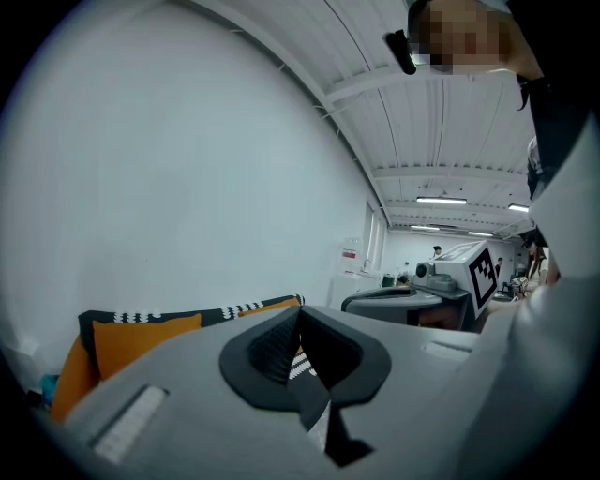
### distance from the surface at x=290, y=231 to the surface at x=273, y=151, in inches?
approx. 26.5 inches

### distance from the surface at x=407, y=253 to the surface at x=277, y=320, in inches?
approx. 236.0 inches

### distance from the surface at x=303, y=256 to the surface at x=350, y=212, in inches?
approx. 51.6 inches

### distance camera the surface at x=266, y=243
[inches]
approx. 41.4 inches

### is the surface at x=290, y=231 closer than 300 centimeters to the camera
yep

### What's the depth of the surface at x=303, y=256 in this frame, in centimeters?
approx. 139.2 centimeters

